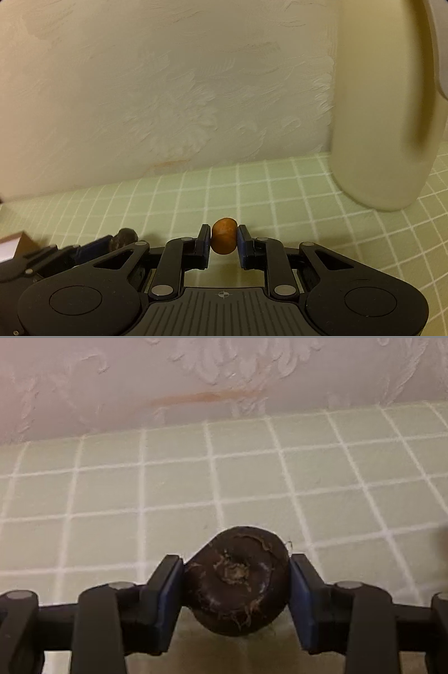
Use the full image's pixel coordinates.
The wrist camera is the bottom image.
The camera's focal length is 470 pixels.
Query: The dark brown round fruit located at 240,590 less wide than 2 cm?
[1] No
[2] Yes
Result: 1
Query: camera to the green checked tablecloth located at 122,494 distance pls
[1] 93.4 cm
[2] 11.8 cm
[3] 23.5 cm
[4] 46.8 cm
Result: 3
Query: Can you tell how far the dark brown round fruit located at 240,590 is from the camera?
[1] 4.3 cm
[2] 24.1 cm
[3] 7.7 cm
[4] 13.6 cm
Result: 4
